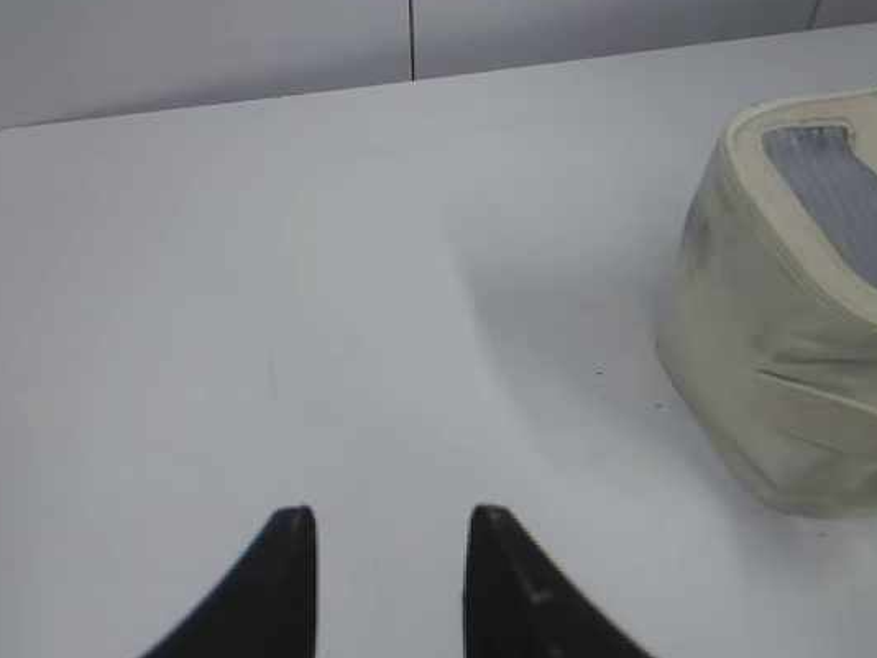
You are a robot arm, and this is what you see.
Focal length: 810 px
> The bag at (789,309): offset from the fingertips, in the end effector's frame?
right: 16.4 cm, down: 2.7 cm, forward: 21.2 cm
